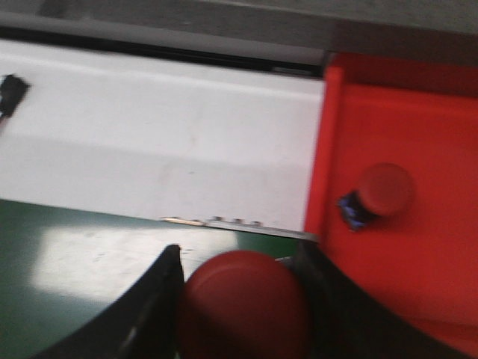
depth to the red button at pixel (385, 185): 0.255 m
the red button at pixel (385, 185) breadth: 0.037 m
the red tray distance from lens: 0.357 m
